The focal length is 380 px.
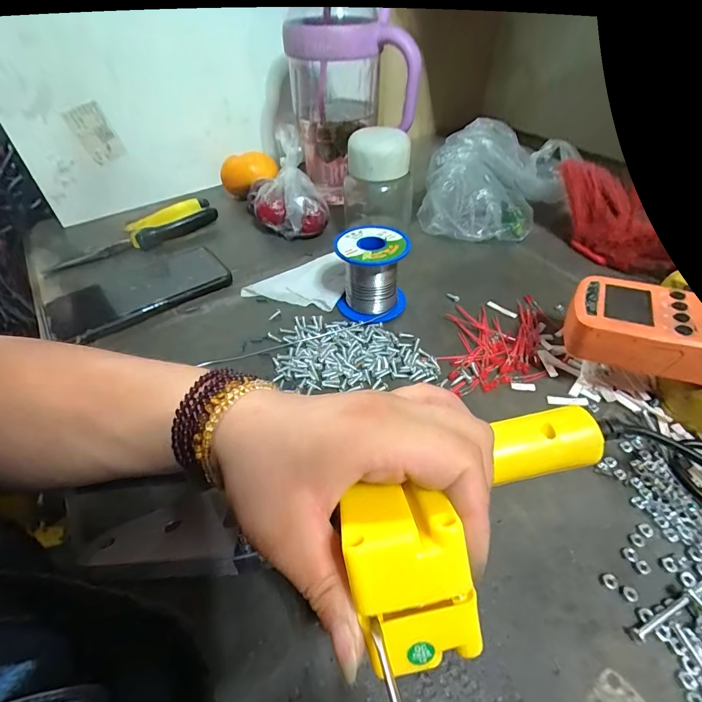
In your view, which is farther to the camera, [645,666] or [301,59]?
[301,59]

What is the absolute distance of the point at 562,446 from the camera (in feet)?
0.66

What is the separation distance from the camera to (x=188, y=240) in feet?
1.49

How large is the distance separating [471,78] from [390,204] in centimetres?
55.5

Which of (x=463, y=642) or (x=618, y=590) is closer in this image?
(x=463, y=642)

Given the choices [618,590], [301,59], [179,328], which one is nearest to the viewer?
[618,590]

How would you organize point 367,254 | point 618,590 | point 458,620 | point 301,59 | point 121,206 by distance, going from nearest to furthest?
point 458,620 → point 618,590 → point 367,254 → point 301,59 → point 121,206

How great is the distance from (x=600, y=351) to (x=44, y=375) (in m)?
0.34

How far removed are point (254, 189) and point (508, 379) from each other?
36.4 centimetres

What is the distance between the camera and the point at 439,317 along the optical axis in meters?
0.36

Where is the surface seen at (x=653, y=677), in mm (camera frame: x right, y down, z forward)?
(141, 152, 178)

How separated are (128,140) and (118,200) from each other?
0.584 ft

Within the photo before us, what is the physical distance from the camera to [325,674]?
0.18 metres

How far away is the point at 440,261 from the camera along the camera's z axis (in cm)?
41.0

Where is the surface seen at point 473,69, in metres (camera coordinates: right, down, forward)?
(0.242, -0.555, 0.752)

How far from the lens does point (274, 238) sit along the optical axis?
44.9 centimetres

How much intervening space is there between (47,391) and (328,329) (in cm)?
19.8

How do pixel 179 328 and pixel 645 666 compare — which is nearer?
pixel 645 666

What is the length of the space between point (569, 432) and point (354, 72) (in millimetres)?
458

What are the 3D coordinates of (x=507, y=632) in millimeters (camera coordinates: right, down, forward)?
(78, 139, 188)

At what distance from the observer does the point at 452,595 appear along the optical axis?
13.1cm

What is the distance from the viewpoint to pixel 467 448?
14.4 cm

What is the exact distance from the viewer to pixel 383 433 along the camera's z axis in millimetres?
142
